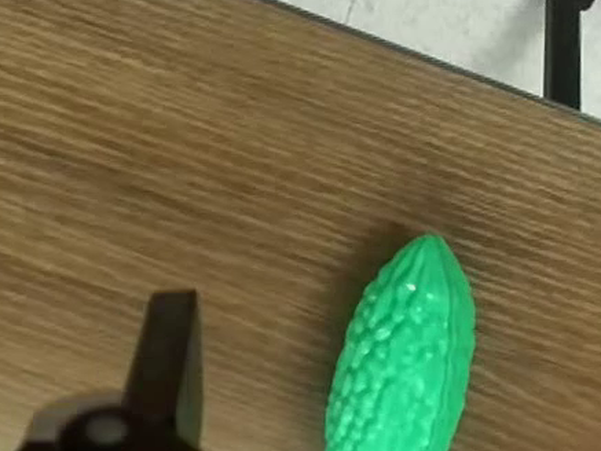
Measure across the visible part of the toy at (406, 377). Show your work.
Real span ~ 4.4 cm
Edge pixels: (335, 360), (466, 393)
Apparent span = sqrt((466 - 335)**2 + (393 - 360)**2) = 135 px
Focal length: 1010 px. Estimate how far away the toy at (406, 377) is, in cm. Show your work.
Depth = focal length * real span / apparent span = 1010 * 4.4 / 135 = 32.9 cm
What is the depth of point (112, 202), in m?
0.34
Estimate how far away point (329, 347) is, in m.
0.36
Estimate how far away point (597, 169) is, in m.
0.34
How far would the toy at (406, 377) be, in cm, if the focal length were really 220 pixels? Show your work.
Depth = focal length * real span / apparent span = 220 * 4.4 / 135 = 7.2 cm
